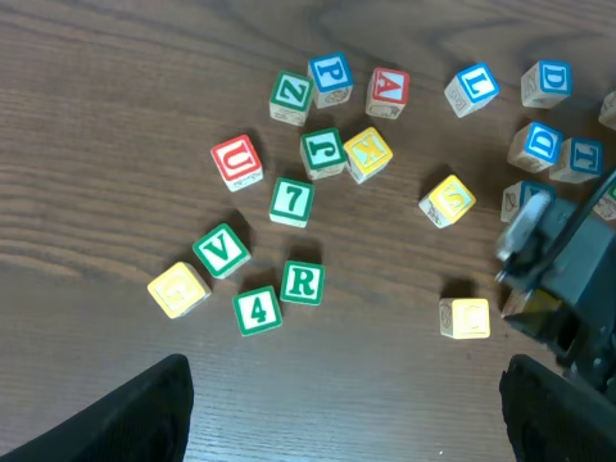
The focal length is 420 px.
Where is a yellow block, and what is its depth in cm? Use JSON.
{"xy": [368, 152], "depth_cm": 33.2}
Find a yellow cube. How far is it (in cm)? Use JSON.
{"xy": [180, 290], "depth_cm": 29.8}
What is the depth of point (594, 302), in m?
0.239
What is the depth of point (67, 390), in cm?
30.6
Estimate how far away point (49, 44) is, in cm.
34.1
